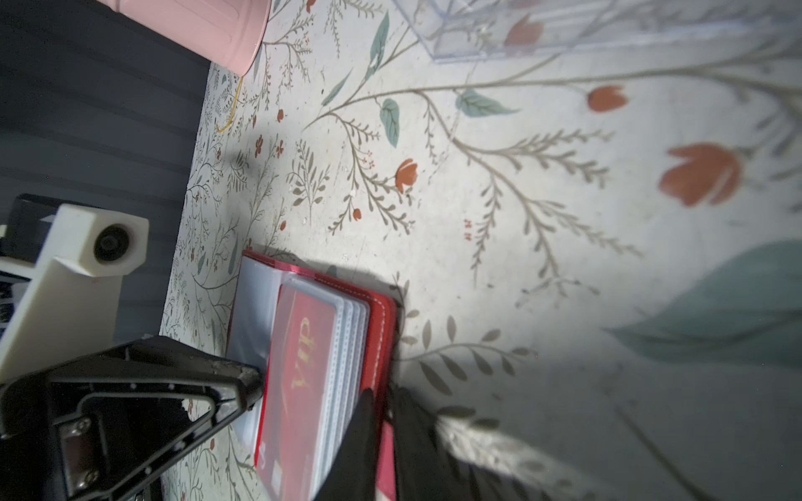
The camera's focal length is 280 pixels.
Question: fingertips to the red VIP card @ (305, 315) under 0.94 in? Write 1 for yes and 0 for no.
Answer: 0

